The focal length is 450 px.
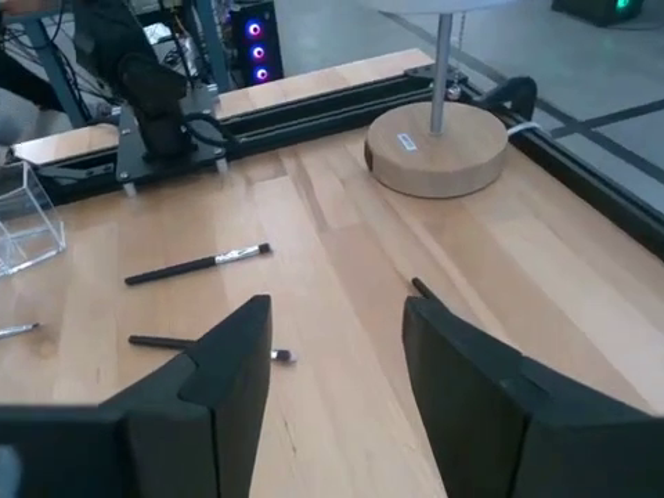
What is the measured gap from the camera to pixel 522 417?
2.46 inches

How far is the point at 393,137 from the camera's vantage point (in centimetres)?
47.6

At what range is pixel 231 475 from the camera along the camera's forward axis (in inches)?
2.80

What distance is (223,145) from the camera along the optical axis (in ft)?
1.676

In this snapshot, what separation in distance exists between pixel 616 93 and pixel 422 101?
2186 millimetres

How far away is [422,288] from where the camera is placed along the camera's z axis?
0.364m

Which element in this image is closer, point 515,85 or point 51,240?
point 51,240

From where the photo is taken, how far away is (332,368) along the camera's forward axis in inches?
12.60

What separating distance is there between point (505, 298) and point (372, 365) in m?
0.120

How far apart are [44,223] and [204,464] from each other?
1.564ft

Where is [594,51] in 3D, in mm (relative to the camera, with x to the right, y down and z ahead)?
(1474, -1115, 2625)

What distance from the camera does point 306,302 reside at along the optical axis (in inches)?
14.37

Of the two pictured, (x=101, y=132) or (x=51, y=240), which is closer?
(x=51, y=240)

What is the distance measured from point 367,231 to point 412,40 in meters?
2.935

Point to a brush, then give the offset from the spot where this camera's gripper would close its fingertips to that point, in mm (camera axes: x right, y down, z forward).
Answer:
[201, 263], offset (-121, -5, 291)

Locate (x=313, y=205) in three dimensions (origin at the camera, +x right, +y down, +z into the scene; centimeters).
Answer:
(-2.0, -4.5, 45.7)

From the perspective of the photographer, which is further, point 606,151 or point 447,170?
point 606,151

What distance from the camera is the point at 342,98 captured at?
581mm
